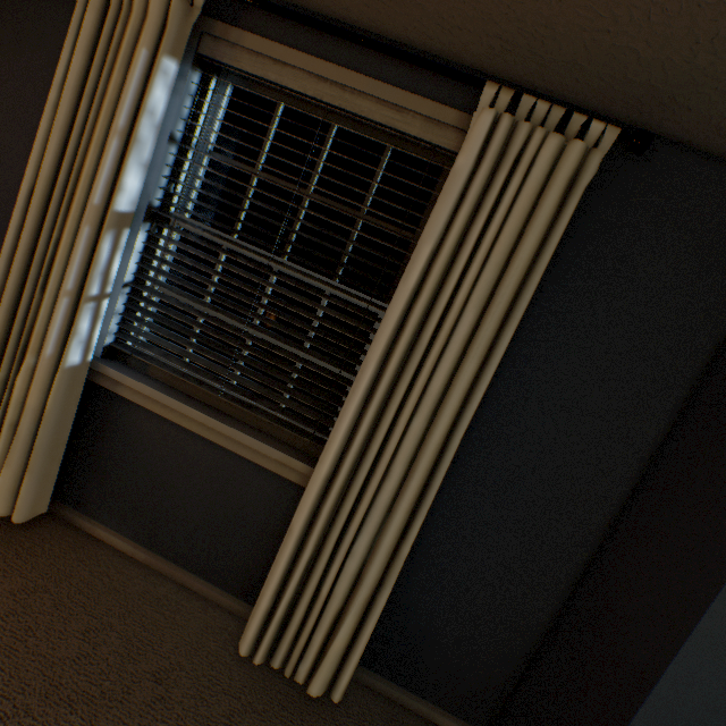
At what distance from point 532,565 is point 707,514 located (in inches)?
25.4

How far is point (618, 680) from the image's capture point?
1113 millimetres

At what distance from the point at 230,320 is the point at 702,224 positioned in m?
1.86

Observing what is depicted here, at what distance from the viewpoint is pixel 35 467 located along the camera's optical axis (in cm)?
154

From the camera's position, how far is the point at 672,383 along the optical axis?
1.33 meters

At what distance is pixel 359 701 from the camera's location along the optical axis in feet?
5.16

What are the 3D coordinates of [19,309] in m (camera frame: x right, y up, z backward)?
(-1.41, 0.22, -1.49)

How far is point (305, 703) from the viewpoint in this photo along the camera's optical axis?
1480 millimetres

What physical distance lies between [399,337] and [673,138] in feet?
3.79

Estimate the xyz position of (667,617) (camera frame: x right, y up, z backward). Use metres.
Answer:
(0.88, -0.74, -1.05)

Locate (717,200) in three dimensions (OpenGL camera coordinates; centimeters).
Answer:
(122, 56, -125)

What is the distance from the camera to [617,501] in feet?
4.62

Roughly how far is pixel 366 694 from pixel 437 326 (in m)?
1.66

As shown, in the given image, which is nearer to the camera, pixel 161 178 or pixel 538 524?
pixel 538 524

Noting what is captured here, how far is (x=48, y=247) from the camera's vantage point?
57.7 inches

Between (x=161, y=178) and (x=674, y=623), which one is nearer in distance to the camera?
(x=674, y=623)

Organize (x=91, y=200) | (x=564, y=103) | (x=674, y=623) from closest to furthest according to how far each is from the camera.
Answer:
(x=674, y=623) → (x=564, y=103) → (x=91, y=200)

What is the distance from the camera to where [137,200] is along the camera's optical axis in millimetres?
1455

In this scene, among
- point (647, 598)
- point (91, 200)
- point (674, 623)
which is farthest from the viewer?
point (91, 200)

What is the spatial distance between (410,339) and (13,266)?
1.60m

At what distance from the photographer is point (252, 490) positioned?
1641 millimetres

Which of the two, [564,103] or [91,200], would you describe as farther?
[91,200]

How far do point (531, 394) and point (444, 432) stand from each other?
0.41 metres
